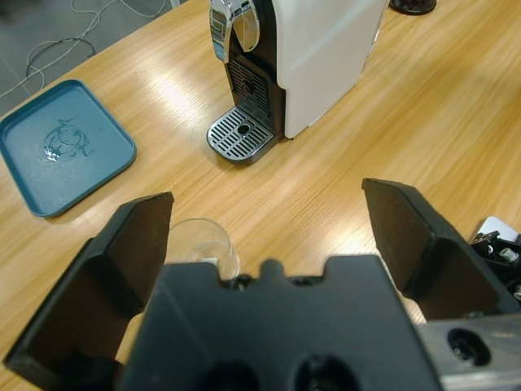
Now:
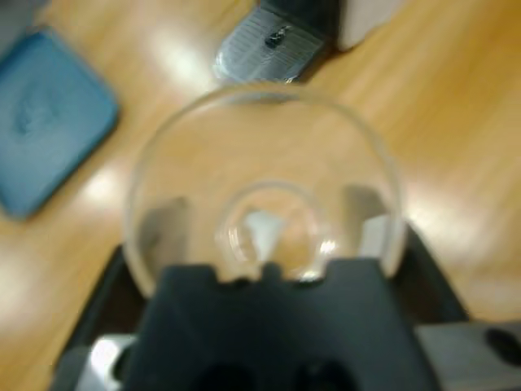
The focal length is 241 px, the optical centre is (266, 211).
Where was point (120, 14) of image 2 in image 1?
[141, 84]
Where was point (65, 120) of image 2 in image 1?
[90, 153]
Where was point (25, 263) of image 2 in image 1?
[43, 252]
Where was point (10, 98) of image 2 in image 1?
[43, 126]
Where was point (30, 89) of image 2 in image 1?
[62, 123]
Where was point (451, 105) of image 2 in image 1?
[341, 182]
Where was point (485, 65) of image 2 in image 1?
[365, 161]
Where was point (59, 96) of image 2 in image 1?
[87, 134]
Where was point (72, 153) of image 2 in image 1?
[93, 177]
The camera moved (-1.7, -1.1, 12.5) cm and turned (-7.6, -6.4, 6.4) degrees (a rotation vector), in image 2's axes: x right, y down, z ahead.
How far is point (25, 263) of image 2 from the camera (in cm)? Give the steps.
Match in image 1: (43, 252)
Lens distortion: small
Without the rotation = (43, 252) rotated by (7.6, 6.4, -6.4) degrees = (95, 238)
Disparity in x = 95 - 25 = 70 px
Pixels from centre = 95 - 266 = -171 px
Depth = (focal length * move right - pixels from centre * move ahead) / disparity = (241 * (-1.7) - (-171) * 12.5) / 70 = (-409.7 - (-2137.5)) / 70 = 1727.8 / 70 = 24.7 cm
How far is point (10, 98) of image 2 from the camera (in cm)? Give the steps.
Match in image 1: (43, 126)
Lens distortion: too large to triangulate
Estimated depth ~ 29.7 cm
